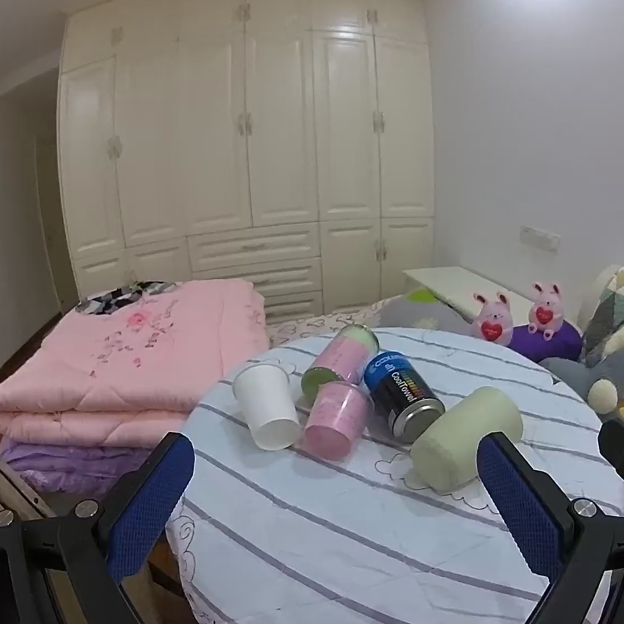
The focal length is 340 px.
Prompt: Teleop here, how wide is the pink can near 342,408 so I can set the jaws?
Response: Looks like 5.9 centimeters.

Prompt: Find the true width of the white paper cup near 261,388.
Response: That'd be about 5.8 centimeters.

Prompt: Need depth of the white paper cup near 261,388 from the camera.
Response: 37.8 centimeters.

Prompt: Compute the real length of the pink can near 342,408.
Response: 8.6 centimeters.

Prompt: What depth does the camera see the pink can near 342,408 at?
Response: Its depth is about 35.6 centimeters.

